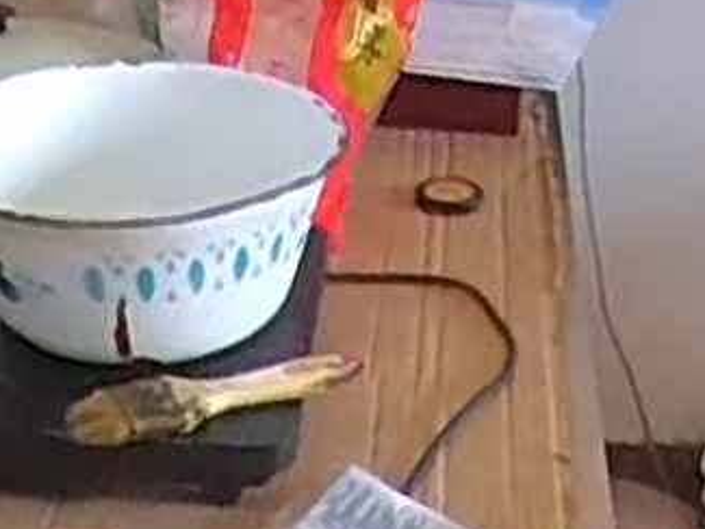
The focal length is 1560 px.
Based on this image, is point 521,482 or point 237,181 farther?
point 237,181

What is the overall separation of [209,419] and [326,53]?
0.492 m

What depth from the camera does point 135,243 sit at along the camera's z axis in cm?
85.7

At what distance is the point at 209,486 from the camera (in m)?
0.886

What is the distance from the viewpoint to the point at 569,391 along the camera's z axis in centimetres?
105.1

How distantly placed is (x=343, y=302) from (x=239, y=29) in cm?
28.1

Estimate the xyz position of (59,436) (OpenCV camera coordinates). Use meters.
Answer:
(-0.163, 0.096, 0.873)

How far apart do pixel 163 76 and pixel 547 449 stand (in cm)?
35.3

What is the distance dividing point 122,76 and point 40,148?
80 millimetres

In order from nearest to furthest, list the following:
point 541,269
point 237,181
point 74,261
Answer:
point 74,261
point 237,181
point 541,269

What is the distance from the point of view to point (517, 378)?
3.519 ft

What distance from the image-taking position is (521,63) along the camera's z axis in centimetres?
164.7

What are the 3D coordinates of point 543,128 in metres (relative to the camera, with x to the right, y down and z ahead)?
(0.186, -0.132, 1.521)

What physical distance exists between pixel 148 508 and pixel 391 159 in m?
0.729

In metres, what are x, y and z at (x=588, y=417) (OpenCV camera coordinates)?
(0.157, 0.101, 1.029)

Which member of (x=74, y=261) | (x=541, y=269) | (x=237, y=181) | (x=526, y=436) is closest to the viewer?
(x=74, y=261)

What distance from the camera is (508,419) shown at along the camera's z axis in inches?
39.52

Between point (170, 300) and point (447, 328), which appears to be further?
point (447, 328)

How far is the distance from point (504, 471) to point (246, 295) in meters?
0.186

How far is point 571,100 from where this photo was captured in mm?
1897

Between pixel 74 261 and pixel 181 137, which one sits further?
pixel 181 137

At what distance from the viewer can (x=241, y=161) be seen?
3.506ft

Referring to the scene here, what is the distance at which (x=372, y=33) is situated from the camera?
4.224 feet
